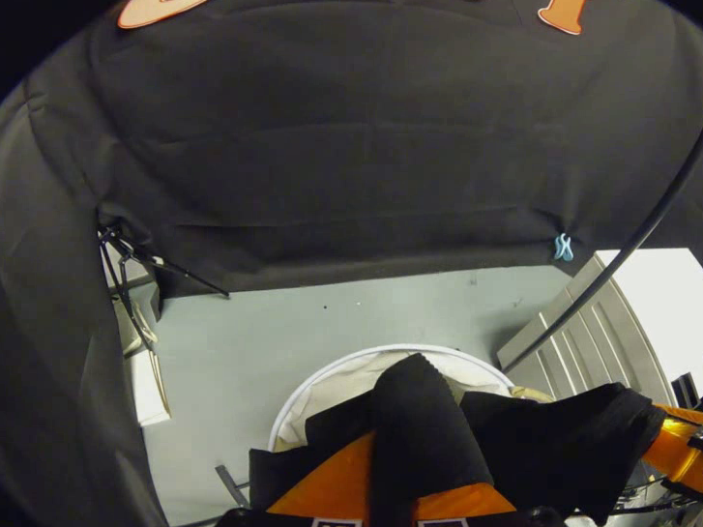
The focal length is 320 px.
Distance of the white laundry hamper @ x=314, y=393 from the lens, in cm? Tell me briefly. Answer: That's 40.3 centimeters.
Check whether the distance from the camera to the grey floor @ x=257, y=335 is below 49 centimeters. Answer: No.
camera to the spot at pixel x=445, y=203 distance pls
(Unit: cm) Tell me briefly. Answer: That's 89.3 centimeters.
closer to camera: the spot at pixel x=395, y=339 or the spot at pixel x=652, y=376? Tell me briefly. Answer: Closer: the spot at pixel x=652, y=376
Tell me the distance from the camera to the metal stand @ x=127, y=287. (Unit: cm) Tell me briefly. Answer: 83.4 centimeters, roughly.
